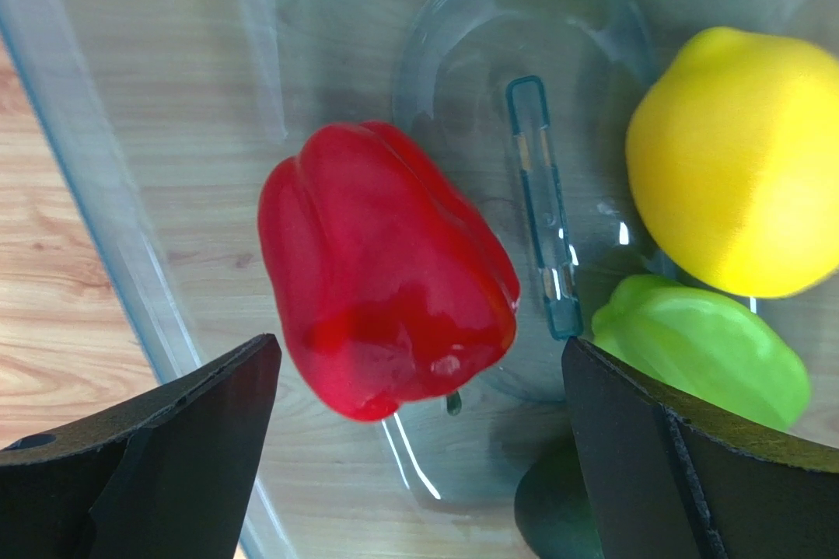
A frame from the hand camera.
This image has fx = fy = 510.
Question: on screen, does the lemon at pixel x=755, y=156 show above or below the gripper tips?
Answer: Above.

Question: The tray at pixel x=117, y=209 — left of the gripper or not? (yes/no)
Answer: Yes.

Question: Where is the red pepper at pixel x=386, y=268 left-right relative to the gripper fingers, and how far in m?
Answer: 0.009 m left.

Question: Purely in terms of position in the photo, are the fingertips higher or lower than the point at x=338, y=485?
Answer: Higher.

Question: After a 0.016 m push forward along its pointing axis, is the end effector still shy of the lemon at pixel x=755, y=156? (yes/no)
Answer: Yes.

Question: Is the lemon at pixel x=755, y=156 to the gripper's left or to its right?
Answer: Right.

